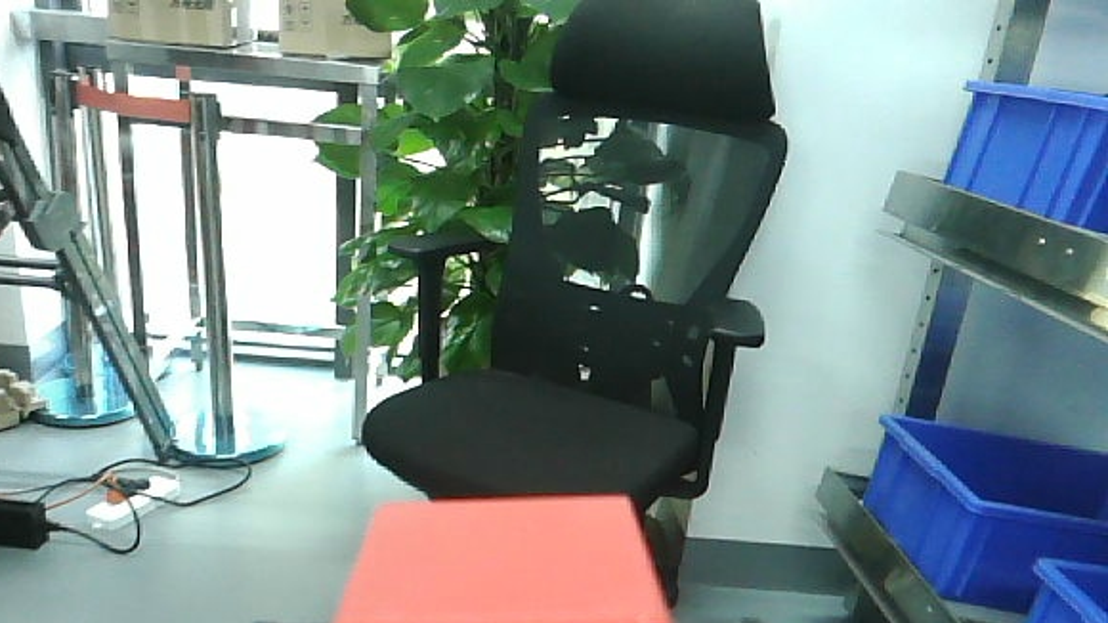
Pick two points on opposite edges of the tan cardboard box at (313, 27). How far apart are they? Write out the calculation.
Real size ≈ 19.7 cm
Edge pixels: (282, 26), (369, 30)
Apparent size = √((369 − 282)² + (30 − 26)²) = 87 px
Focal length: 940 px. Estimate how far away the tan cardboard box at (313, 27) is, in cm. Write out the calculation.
Distance = focal length × real size ÷ apparent size = 940 × 19.7 ÷ 87 = 212.9 cm
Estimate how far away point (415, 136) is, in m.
2.24
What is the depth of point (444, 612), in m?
0.08
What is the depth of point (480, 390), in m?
1.73
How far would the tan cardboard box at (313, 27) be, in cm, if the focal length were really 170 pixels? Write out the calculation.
Distance = focal length × real size ÷ apparent size = 170 × 19.7 ÷ 87 = 38.5 cm
